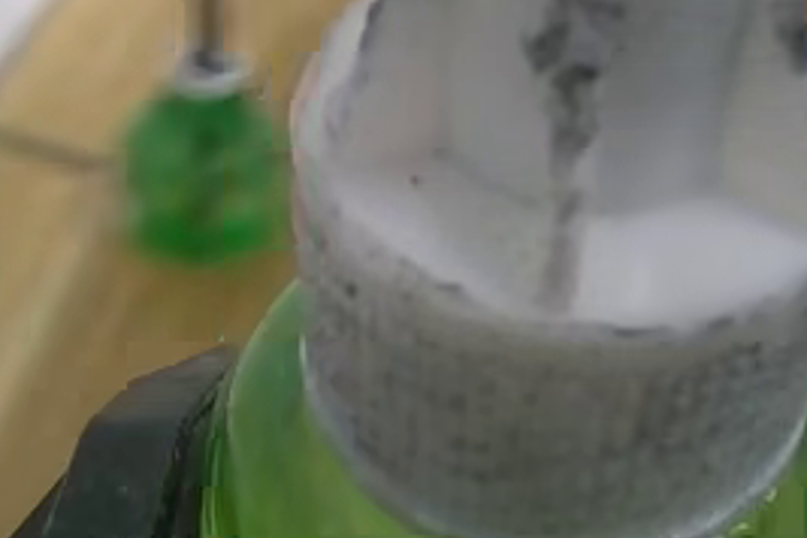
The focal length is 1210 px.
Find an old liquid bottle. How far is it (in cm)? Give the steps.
Pixel: (197, 155)
Endpoints: (134, 119), (264, 109)
Apparent size = √((264 − 134)² + (119 − 109)²) = 130 px
Real size ≈ 3.4 cm
Distance from the camera = focal length × real size ÷ apparent size = 1210 × 3.4 ÷ 130 = 31.6 cm
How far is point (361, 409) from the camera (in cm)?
6.0
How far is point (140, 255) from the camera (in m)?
0.35
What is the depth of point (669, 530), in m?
0.06
